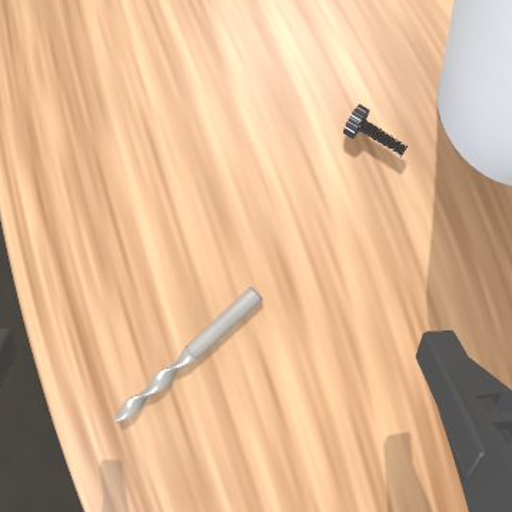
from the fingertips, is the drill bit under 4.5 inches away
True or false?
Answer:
True
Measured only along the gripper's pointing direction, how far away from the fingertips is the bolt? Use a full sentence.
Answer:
The forward distance from the fingertips along the approach axis to the bolt is 3.0 inches.
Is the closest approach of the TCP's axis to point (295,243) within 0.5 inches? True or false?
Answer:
False
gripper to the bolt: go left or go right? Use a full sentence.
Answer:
With the gripper as reference, the bolt sits to the right.
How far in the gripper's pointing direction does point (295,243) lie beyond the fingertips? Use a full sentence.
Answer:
Depth-wise, along the approach, point (295,243) lies in front of the fingers by 2.5 inches.
